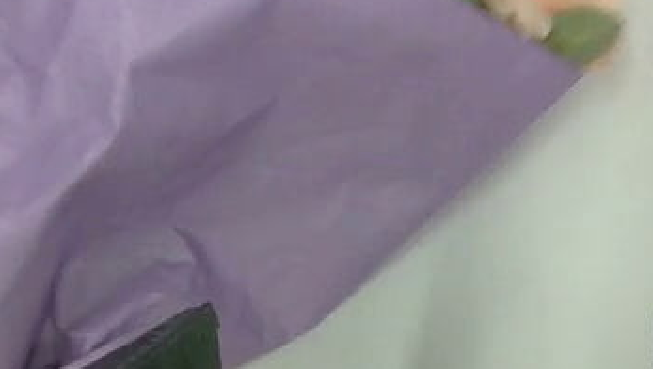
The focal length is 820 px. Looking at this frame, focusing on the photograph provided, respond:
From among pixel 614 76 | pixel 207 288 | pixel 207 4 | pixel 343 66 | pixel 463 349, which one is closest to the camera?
pixel 207 4

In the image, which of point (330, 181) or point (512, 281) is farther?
point (512, 281)

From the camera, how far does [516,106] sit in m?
0.276

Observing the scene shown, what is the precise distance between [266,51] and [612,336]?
0.161 metres

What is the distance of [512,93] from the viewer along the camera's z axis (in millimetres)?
271

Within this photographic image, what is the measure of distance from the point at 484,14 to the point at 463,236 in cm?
8.1

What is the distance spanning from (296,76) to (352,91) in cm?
1.9

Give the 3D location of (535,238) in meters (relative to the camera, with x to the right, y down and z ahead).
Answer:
(0.079, 0.020, 0.298)

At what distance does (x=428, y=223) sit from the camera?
300 millimetres

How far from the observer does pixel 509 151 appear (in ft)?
1.024

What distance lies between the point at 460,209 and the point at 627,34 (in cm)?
11.0

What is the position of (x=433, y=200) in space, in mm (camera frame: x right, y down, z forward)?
(37, 6, 278)

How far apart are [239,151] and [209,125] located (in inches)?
0.87

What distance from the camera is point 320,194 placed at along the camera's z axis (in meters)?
0.264

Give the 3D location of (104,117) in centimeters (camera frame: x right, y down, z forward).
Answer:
(-5.2, -1.6, 20.4)

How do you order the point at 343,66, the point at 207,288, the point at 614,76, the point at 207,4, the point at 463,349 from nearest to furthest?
the point at 207,4 → the point at 343,66 → the point at 207,288 → the point at 463,349 → the point at 614,76

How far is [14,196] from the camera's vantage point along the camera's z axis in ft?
0.674

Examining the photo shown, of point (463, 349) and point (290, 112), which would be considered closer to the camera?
point (290, 112)

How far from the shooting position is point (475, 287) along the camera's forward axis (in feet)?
0.953

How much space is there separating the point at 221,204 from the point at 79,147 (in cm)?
6.1

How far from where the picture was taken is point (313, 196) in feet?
0.865

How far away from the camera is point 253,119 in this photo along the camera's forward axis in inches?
9.35

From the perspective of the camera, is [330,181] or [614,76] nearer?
[330,181]
